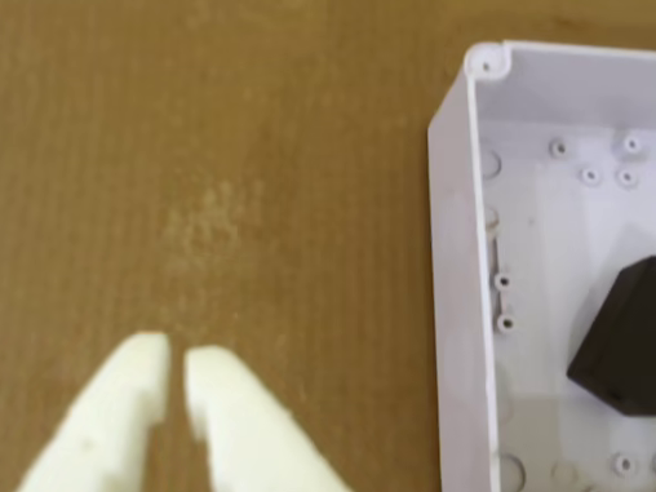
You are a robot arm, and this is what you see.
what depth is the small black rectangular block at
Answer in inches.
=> Approximately 9.7 inches.
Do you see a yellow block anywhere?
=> no
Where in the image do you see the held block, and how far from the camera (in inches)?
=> I can't tell, because I don't see any held block.
